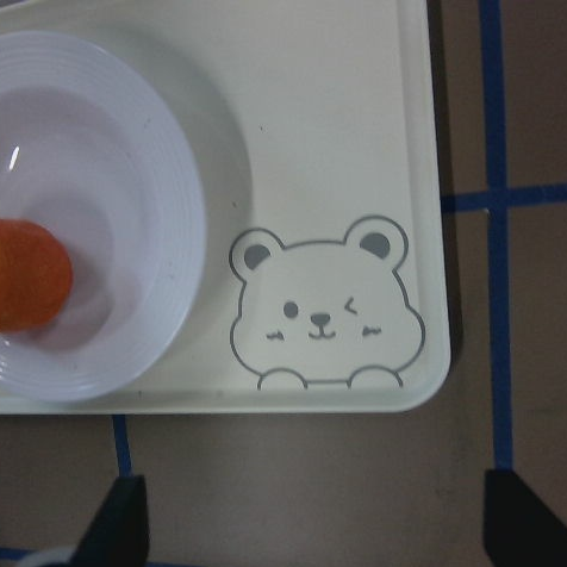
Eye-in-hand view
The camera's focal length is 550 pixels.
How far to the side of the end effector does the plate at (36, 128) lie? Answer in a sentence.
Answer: For the fingers to line up with the plate at (36, 128), the hand should shift 15.8 cm left.
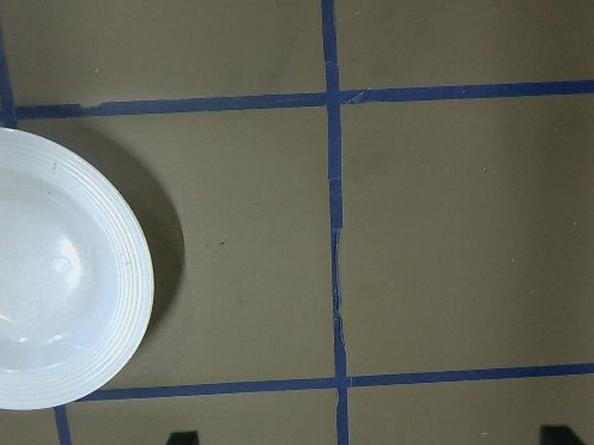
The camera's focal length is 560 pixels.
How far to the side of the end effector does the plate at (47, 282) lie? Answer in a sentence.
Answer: For the fingers to line up with the plate at (47, 282), the hand should shift 23.4 cm left.
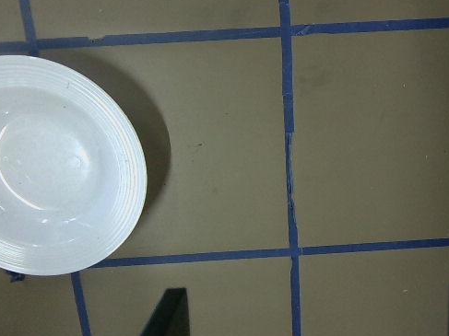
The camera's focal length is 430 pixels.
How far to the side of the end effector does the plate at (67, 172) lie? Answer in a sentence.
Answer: For the fingers to line up with the plate at (67, 172), the hand should shift 23.3 cm left.
